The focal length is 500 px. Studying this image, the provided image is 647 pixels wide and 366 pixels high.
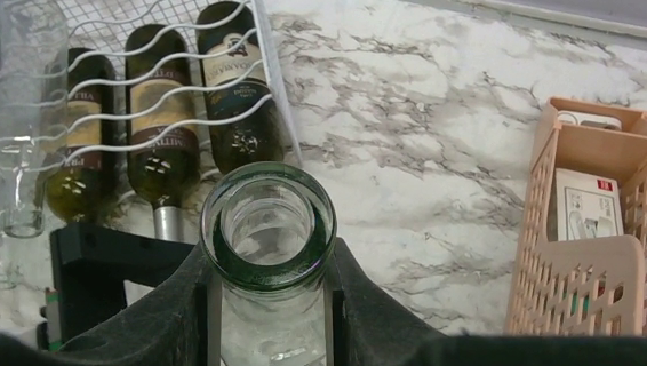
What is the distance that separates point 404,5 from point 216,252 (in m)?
0.576

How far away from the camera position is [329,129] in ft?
1.829

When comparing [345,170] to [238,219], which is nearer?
[238,219]

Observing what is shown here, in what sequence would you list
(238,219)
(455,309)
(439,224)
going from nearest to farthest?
(238,219)
(455,309)
(439,224)

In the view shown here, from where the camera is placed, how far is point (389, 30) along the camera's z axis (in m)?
0.612

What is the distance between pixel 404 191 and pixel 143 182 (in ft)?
0.862

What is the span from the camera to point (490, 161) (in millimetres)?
517

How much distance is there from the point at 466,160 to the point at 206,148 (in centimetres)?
28.3

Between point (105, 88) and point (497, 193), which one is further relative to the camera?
point (105, 88)

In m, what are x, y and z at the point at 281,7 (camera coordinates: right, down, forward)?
(-0.056, -0.232, 0.653)

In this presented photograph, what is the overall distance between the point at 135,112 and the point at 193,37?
0.174 metres

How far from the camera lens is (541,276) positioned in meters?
0.355

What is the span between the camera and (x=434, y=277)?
1.543ft

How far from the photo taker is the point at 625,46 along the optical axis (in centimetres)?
56.0

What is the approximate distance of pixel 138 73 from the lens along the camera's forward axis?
20.64 inches

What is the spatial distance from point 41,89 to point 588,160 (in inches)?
20.34

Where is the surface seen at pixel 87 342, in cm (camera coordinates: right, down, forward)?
(-3.6, 2.4, 7.2)

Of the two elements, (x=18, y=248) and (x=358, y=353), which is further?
(x=18, y=248)

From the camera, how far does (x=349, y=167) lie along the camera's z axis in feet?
1.750

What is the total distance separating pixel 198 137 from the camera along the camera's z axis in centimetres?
52.2

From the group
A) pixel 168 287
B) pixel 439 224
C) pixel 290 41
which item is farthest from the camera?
pixel 290 41

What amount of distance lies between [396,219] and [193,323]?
1.386ft

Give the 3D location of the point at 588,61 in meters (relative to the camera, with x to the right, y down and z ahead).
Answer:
(0.290, -0.134, 0.557)
